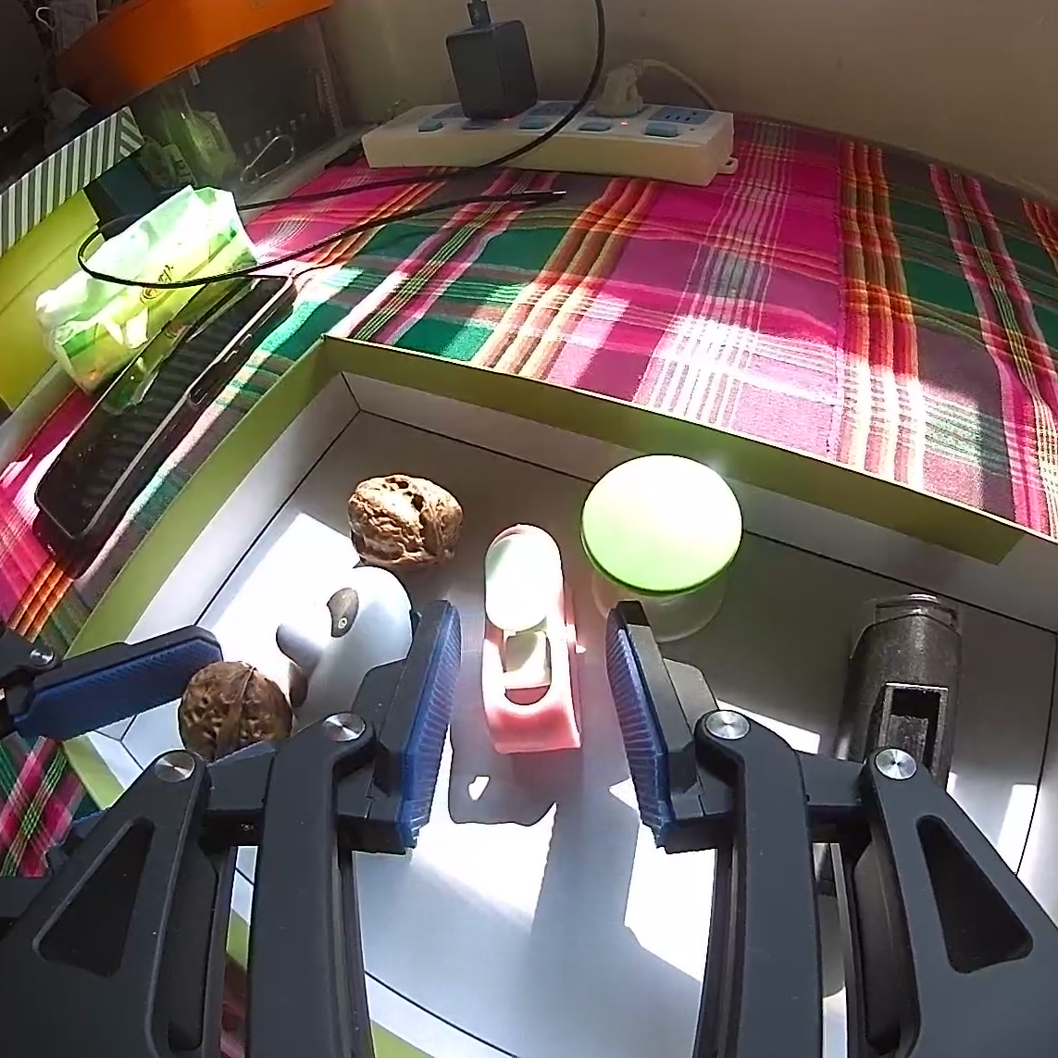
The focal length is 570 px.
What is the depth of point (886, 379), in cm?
17.1
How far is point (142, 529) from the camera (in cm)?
18.6
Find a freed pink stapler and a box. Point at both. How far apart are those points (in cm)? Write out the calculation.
Freed pink stapler: at (529, 675), depth: about 11.1 cm
Box: at (579, 930), depth: about 9.2 cm
Offset across the image: about 5.7 cm
Depth offset = 11.1 - 9.2 = 1.9 cm
Distance = sqrt(offset across the image^2 + depth offset^2) = sqrt(5.7^2 + 1.9^2) = 6.0 cm
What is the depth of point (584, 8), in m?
0.324
